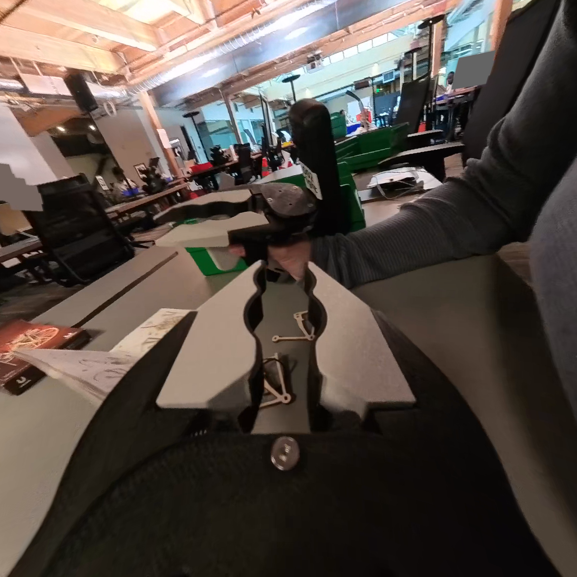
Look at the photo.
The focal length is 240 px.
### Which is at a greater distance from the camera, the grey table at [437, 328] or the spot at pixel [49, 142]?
the spot at pixel [49, 142]

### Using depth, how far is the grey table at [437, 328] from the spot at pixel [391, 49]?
around 6.89 metres

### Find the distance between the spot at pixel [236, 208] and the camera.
around 0.25 metres

